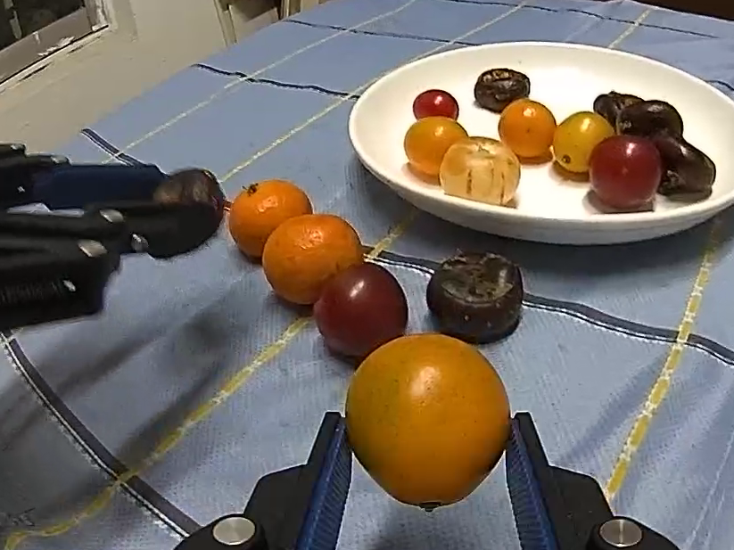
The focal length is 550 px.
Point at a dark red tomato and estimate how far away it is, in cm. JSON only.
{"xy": [359, 312], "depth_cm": 21.2}
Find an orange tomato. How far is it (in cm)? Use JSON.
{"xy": [428, 408], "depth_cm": 10.2}
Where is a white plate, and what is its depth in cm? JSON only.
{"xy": [726, 135], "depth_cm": 30.9}
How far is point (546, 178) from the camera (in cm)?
30.5
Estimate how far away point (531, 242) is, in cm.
27.5
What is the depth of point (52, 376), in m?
0.233
